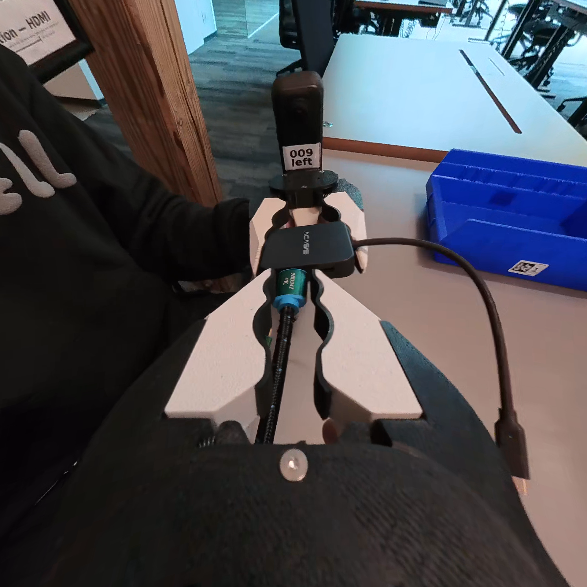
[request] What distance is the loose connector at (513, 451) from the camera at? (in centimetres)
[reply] About 14 centimetres.
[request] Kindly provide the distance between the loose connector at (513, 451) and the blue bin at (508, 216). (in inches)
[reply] About 22 inches.
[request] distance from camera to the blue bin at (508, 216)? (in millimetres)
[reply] About 512 millimetres.
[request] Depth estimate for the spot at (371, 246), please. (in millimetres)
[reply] About 456 millimetres.
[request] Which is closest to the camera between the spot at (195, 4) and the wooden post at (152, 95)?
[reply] The wooden post at (152, 95).
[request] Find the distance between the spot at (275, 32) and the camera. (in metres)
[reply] About 4.22 metres.
